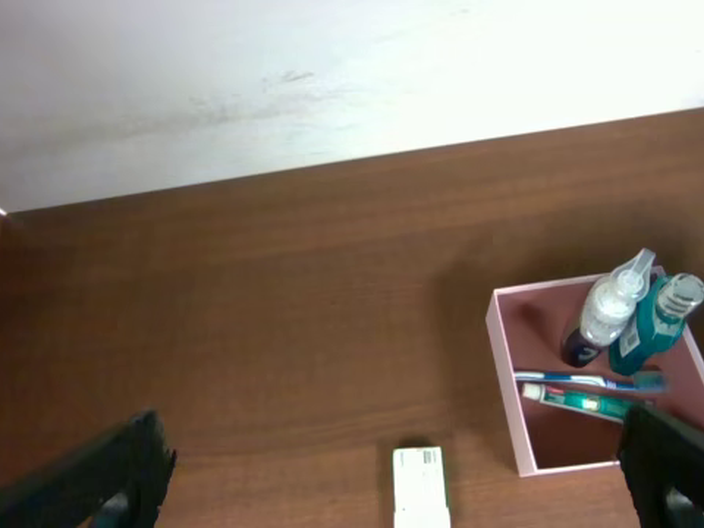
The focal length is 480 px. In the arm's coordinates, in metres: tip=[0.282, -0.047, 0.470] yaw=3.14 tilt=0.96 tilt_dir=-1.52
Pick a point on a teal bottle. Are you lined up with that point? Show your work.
Teal bottle: pixel (651, 335)
Spot straight below the gripper: (428, 505)
Error right in the image ≈ 0.221 m
Error up in the image ≈ 0.147 m
Image right, in the arm's axes = (cos(yaw), sin(yaw)) = (cos(3.14), sin(3.14)) = (-1.000, 0.002)
Image up, in the arm's axes = (-sin(yaw), cos(yaw)) = (-0.002, -1.000)
Move = error right * image right + error up * image up = 0.221 * (-1.000, 0.002) + 0.147 * (-0.002, -1.000) = (-0.221, -0.147) m
Goal = tip + move = (0.282, -0.047) + (-0.221, -0.147) = (0.061, -0.194) m
Distance to move = sqrt((-0.221)^2 + (-0.147)^2) = 0.265 m
Lined up (within 0.02 m)? 0.265 >= 0.02, so no
